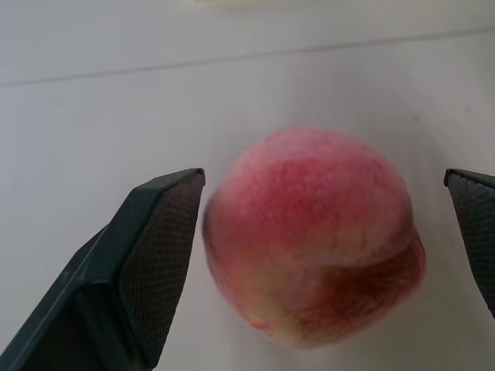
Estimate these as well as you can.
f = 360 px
> need width of the peach
5.4 centimeters, roughly.
> Estimate how far from the lens the peach is.
8.2 centimeters from the camera.
